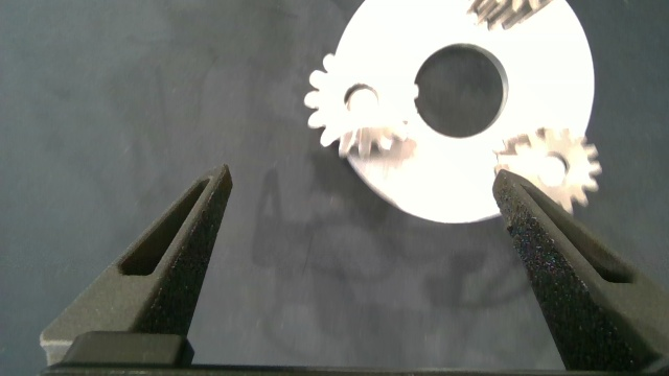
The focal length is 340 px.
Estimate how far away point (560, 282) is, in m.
0.086
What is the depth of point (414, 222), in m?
0.198
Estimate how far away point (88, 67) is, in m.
0.192
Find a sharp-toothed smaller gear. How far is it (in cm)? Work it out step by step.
Position in the image: (359, 103)
Edge pixels: (307, 94), (405, 130)
Size in pixels = sqrt((405 - 307)^2 + (130 - 94)^2) = 104 px
Actual size: about 5.0 cm
Distance = focal length * actual size / size in pixels = 340 * 5.0 / 104 = 16.3 cm
